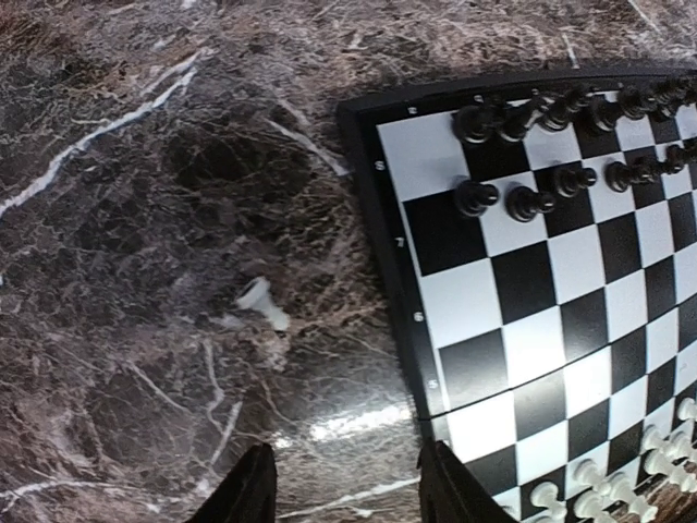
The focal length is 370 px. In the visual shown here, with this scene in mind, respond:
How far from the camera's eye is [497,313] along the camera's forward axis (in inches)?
6.02

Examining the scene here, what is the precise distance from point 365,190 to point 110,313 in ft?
0.45

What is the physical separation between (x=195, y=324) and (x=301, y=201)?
75mm

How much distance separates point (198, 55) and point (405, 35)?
0.331 ft

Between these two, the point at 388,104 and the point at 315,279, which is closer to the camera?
the point at 388,104

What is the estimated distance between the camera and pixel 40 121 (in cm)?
15.1

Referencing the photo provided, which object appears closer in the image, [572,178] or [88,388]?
[572,178]

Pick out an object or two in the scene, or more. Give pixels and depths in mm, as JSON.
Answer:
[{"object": "board", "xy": [463, 300], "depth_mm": 152}]

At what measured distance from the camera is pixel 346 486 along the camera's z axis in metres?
0.17

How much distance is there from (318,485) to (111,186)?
18.4cm

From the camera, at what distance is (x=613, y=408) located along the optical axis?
0.16 metres

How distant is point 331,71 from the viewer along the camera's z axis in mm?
158

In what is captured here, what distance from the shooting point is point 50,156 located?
153mm

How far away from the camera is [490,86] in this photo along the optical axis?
145 mm

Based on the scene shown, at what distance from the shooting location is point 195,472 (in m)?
0.17

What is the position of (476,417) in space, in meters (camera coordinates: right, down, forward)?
(0.064, 0.072, 0.157)

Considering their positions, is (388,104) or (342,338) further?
(342,338)

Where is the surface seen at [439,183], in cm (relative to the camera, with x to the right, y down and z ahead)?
(4.1, -3.2, 14.7)
